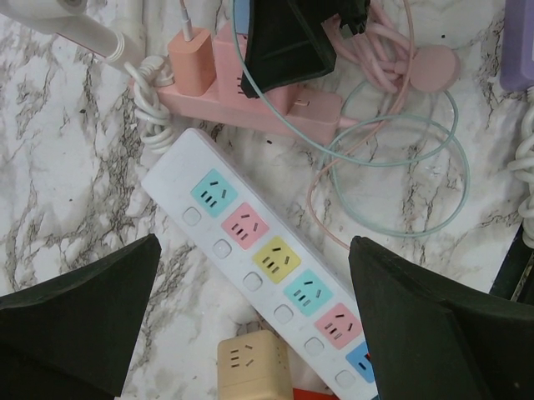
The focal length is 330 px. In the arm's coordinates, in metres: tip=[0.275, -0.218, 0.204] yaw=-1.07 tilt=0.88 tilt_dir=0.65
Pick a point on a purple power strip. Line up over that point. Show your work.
Purple power strip: at (518, 46)
Going straight down, the gripper lands at: (296, 220)
Error right in the picture ≈ 0.190 m
Error up in the picture ≈ 0.150 m
Picture right, in the arm's axes = (cos(yaw), sin(yaw)) = (cos(-1.07), sin(-1.07)) = (0.480, -0.877)
Picture up, in the arm's axes = (-sin(yaw), cos(yaw)) = (0.877, 0.480)
Move = error right × picture right + error up × picture up = 0.190 × (0.480, -0.877) + 0.150 × (0.877, 0.480) = (0.223, -0.095) m
Goal = tip + move = (0.275, -0.218) + (0.223, -0.095) = (0.498, -0.313) m
Distance to move = √(0.223² + (-0.095)²) = 0.242 m
Already lined up (within 0.02 m)? 0.242 ≥ 0.02, so no
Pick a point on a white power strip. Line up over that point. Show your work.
White power strip: at (286, 279)
Going straight down, the gripper lands at: (296, 220)
Error right in the picture ≈ -0.006 m
Error up in the picture ≈ -0.053 m
Picture right, in the arm's axes = (cos(yaw), sin(yaw)) = (cos(-1.07), sin(-1.07)) = (0.480, -0.877)
Picture up, in the arm's axes = (-sin(yaw), cos(yaw)) = (0.877, 0.480)
Move = error right × picture right + error up × picture up = -0.006 × (0.480, -0.877) + (-0.053) × (0.877, 0.480) = (-0.049, -0.020) m
Goal = tip + move = (0.275, -0.218) + (-0.049, -0.020) = (0.226, -0.238) m
Distance to move = √((-0.049)² + (-0.020)²) = 0.053 m
Already lined up (within 0.02 m)? 0.053 ≥ 0.02, so no
